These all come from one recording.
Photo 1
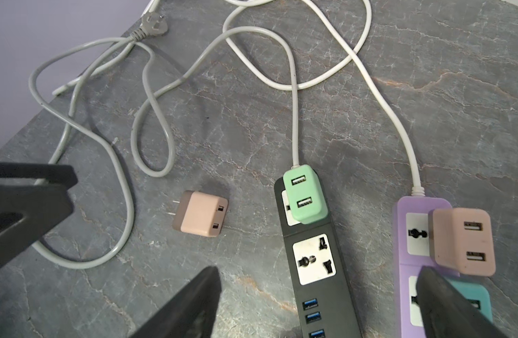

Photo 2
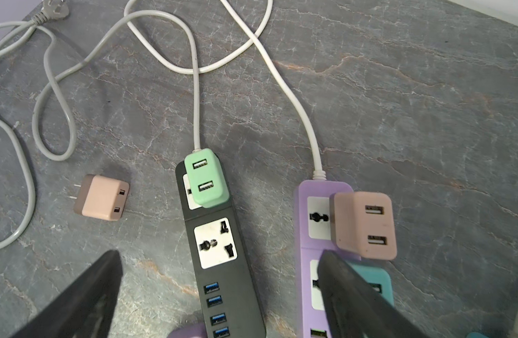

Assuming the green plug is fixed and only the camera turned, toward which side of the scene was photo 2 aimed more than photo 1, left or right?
right
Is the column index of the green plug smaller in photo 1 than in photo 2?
no
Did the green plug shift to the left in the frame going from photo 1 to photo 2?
yes
